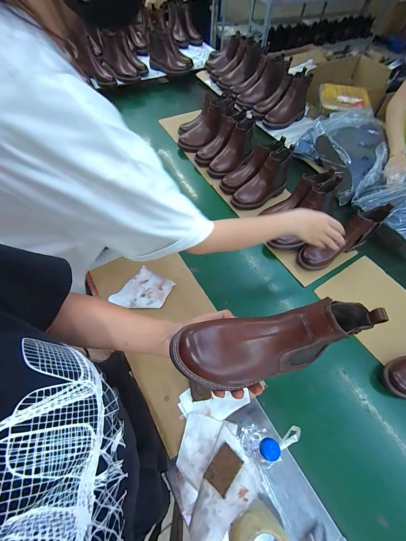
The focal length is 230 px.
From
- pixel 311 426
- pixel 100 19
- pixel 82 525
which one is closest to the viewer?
pixel 82 525

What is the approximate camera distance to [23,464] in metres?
0.164

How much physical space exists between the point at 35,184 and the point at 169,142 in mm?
793

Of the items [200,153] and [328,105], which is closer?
[200,153]

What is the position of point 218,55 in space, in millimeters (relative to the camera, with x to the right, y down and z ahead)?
(86, -1207, 1301)

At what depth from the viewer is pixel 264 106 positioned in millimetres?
1080

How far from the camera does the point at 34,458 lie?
17.0 cm

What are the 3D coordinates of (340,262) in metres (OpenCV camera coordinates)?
(0.445, -0.025, 0.749)

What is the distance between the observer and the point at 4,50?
0.855ft

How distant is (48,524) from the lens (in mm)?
168

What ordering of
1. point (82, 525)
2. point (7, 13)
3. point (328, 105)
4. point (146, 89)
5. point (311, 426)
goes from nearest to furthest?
point (82, 525) → point (7, 13) → point (311, 426) → point (146, 89) → point (328, 105)

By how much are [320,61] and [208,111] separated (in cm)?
187.4

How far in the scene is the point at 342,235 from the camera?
1.885 ft

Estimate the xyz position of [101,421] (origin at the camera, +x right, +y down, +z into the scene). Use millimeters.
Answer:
(-97, 145, 223)

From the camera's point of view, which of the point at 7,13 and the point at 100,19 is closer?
the point at 7,13

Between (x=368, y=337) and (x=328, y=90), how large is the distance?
1.613 metres

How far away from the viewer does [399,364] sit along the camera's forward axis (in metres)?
0.594

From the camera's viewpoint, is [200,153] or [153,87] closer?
[200,153]

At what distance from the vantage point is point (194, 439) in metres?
0.471

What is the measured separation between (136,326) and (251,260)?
473 millimetres

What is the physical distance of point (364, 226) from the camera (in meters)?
0.654

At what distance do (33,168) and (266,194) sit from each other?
685 millimetres

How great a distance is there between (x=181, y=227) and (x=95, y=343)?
9.46 inches
